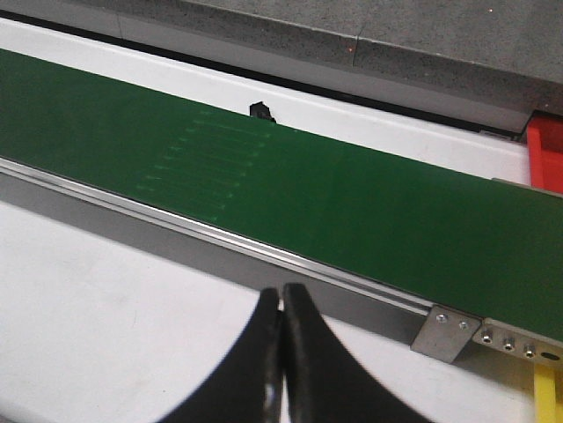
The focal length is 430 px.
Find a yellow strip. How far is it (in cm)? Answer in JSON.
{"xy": [544, 374], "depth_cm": 31.6}
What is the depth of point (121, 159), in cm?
39.6
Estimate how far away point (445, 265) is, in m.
0.330
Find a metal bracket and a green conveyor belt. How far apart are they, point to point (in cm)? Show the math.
Metal bracket: at (449, 330), depth ≈ 31.9 cm
Green conveyor belt: at (471, 244), depth ≈ 34.6 cm
Offset across the image ≈ 6.6 cm
Depth offset = 34.6 − 31.9 = 2.7 cm
Distance = √(offset across the image² + depth offset²) = √(6.6² + 2.7²) = 7.1 cm
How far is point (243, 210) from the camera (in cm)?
35.9
